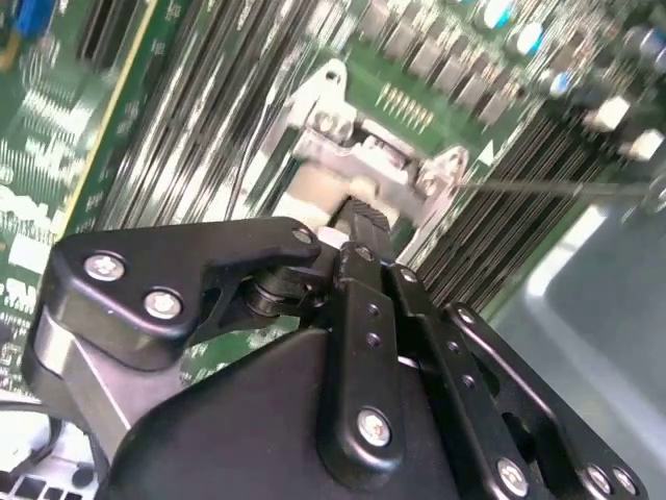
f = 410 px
I want the one farther from the camera, point 583,317 or point 280,60. Answer: Point 583,317 is the farther one.
Determine whether point 604,214 is located at a distance greater than 7.6 cm from the camera. Write 1 for yes and 0 for no. Answer: 1
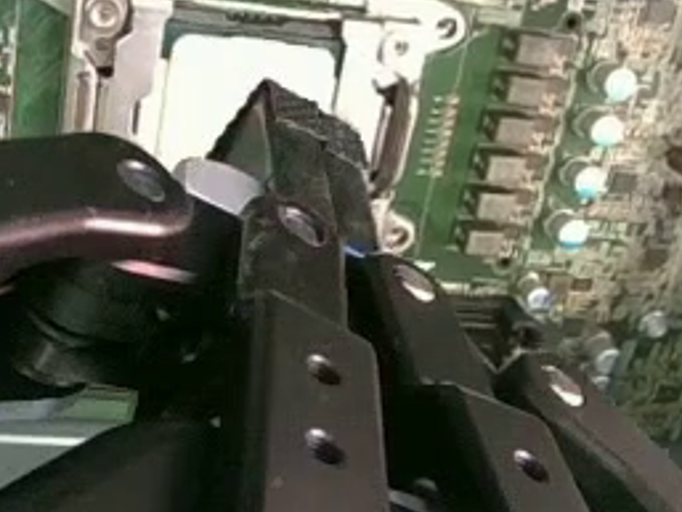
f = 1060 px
I want the one farther from the camera, point 444,157 or point 335,468. Answer: Point 444,157 is the farther one.
Determine whether point 399,354 is located at a distance greater than 6 cm from the camera. Write 1 for yes and 0 for no. Answer: 1
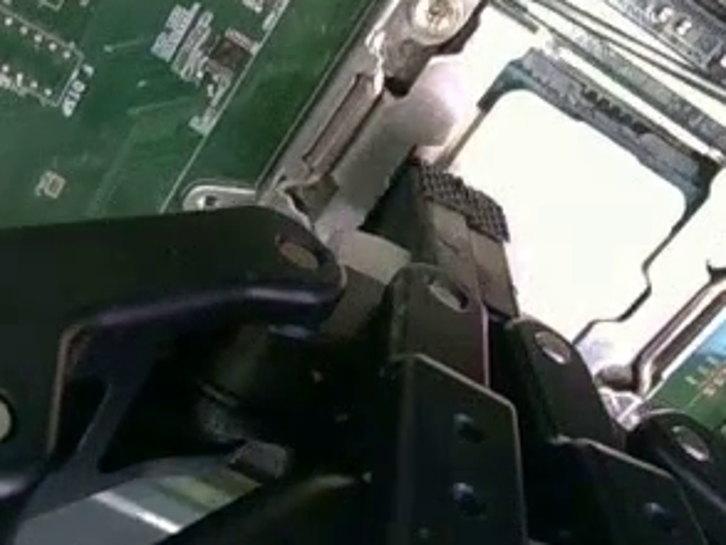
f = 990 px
I want the one farther from the camera, point 286,130 or point 241,432. Answer: Point 286,130 is the farther one.
Determine whether point 603,429 is located at a distance greater than 19 cm from the camera. Write 1 for yes and 0 for no. Answer: 0
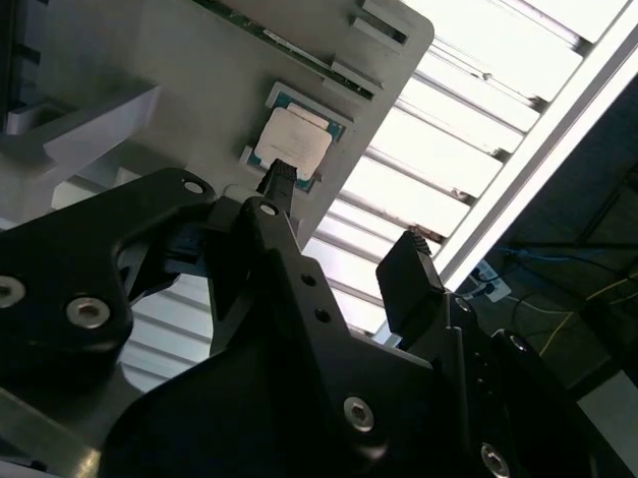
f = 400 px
I want the one farther from the camera, point 47,140 or point 21,292. Answer: Point 47,140 is the farther one.
Determine whether point 485,152 is located at a distance greater than 60 cm from the camera. Write 1 for yes and 0 for no. Answer: 0
